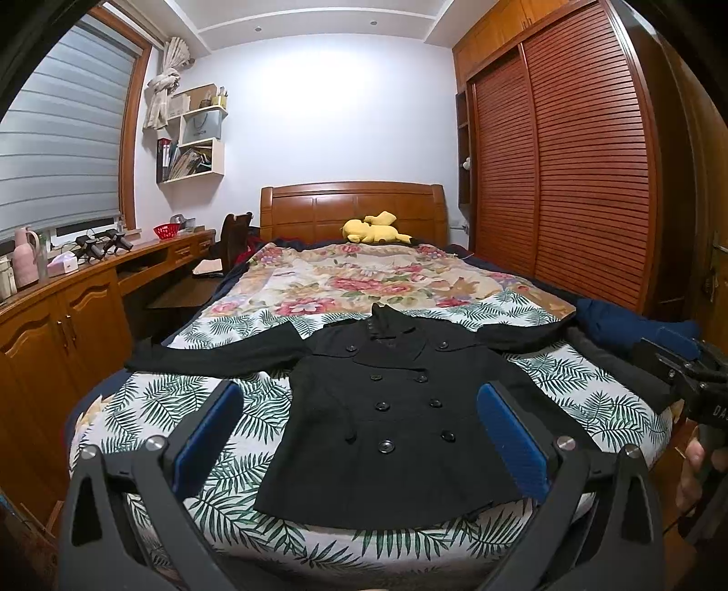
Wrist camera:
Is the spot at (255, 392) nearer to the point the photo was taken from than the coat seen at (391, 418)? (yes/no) no
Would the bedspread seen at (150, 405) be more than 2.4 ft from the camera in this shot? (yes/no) no
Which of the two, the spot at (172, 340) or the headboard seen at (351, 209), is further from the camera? Between the headboard seen at (351, 209) and the spot at (172, 340), the one that lies farther from the camera is the headboard seen at (351, 209).
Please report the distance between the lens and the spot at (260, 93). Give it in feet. From where the picture was taken, the spot at (260, 93) is about 5.7 ft away.
